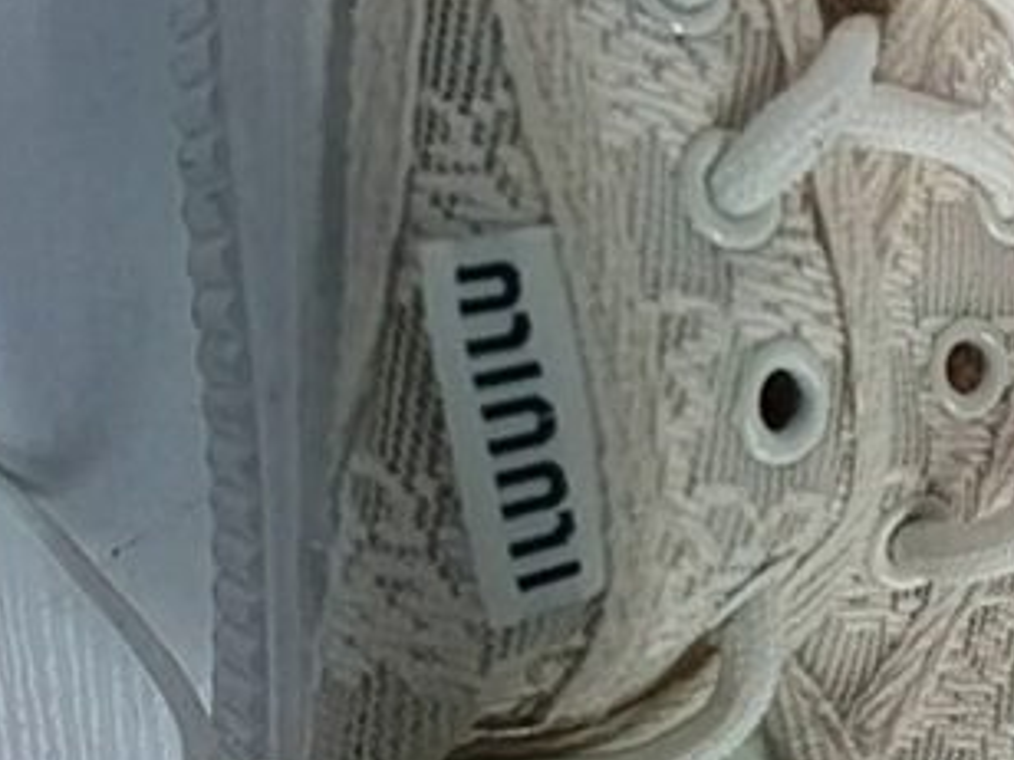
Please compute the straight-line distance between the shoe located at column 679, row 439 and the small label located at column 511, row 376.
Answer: 1.3 centimetres
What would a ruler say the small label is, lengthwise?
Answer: 2.6 centimetres
